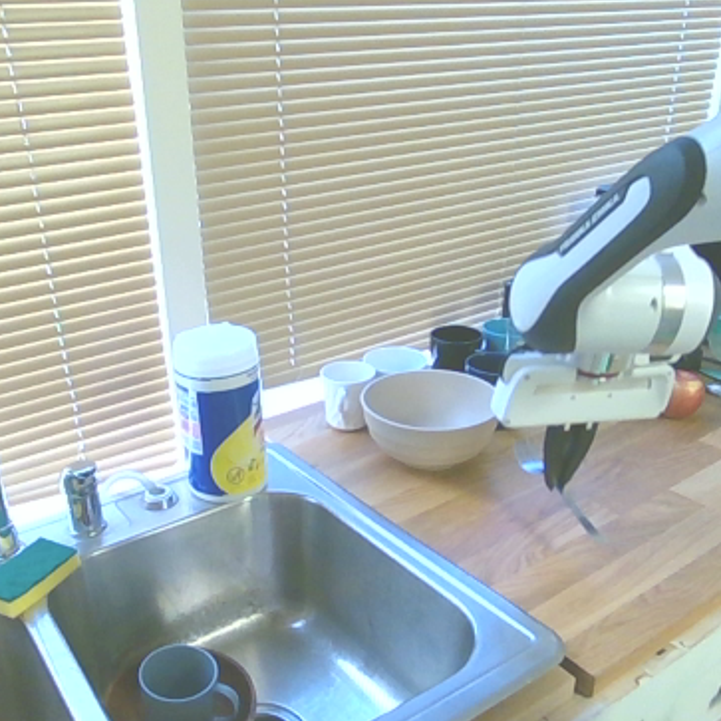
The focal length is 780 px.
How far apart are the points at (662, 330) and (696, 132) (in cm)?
19.9
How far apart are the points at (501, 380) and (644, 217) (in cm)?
30.6
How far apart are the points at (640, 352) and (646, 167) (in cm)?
20.6
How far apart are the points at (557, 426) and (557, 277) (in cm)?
26.6
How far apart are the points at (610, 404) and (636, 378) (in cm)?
3.8
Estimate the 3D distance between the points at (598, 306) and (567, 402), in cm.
20.2
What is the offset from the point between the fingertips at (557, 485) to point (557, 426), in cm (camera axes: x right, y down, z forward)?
-2.1, -7.4, -5.7
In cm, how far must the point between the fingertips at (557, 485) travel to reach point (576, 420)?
10.4
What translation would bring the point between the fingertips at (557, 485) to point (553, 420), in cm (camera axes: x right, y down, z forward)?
-3.2, -8.1, -7.2
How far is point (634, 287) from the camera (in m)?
0.67
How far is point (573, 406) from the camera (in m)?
0.85
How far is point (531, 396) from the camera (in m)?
0.84
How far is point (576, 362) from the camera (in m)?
0.81
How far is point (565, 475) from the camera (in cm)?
90.8
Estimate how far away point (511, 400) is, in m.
0.83
